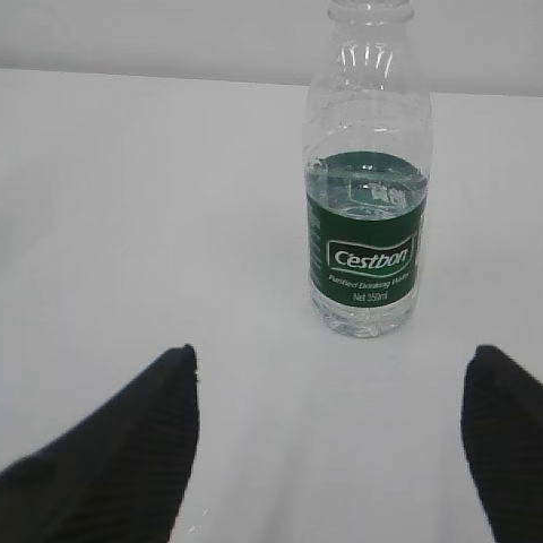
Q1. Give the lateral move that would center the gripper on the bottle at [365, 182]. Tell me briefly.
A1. From here, 19mm to the right.

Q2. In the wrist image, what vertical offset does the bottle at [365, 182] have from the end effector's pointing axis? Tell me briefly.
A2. Moving 2mm up aligns it.

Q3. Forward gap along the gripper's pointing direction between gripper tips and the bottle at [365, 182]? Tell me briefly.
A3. It's 126mm.

